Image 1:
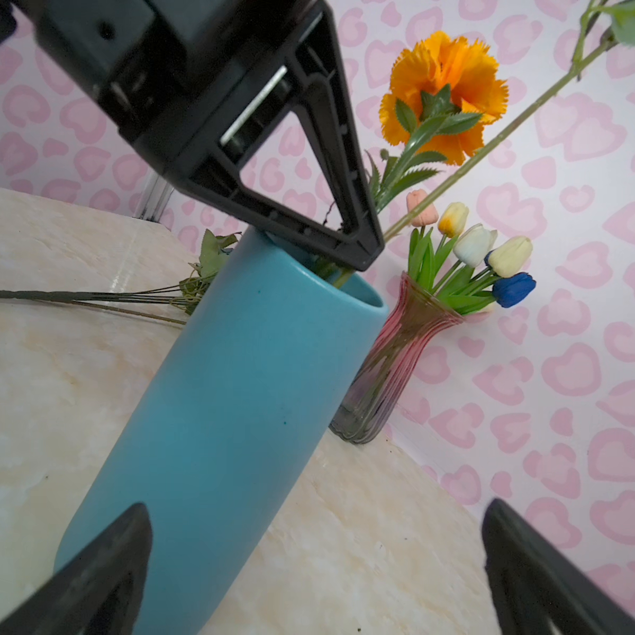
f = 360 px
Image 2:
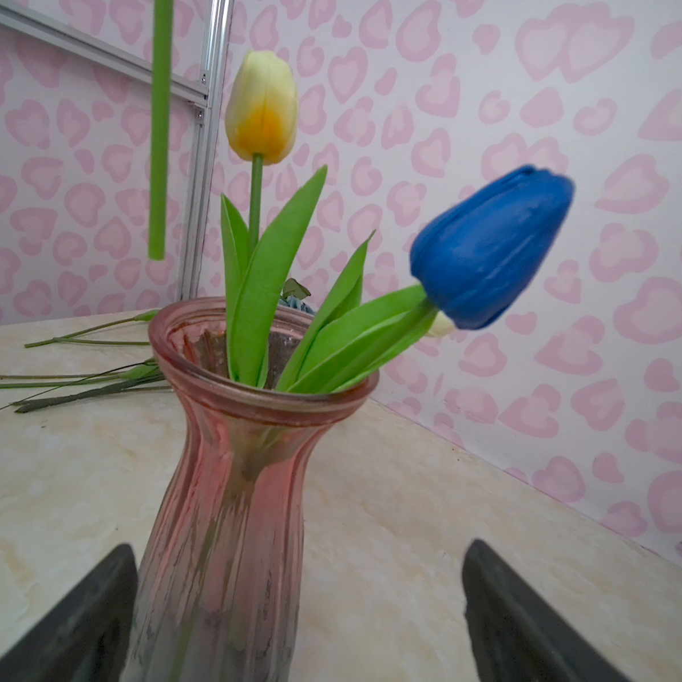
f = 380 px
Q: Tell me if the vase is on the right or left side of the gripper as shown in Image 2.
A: left
